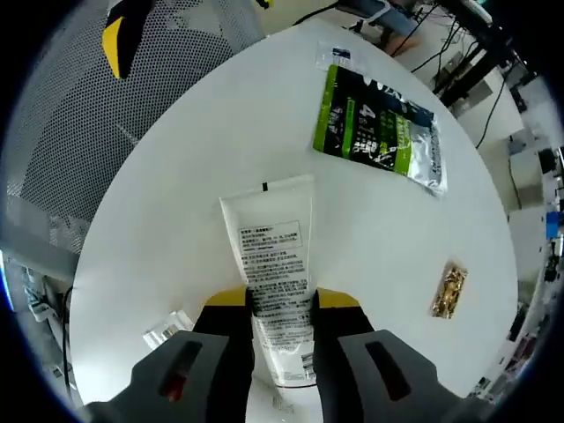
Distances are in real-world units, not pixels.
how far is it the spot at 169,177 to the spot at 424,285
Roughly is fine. My estimate is 257 mm.
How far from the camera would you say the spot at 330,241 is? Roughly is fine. The depth is 136 mm.
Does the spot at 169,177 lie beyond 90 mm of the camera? yes
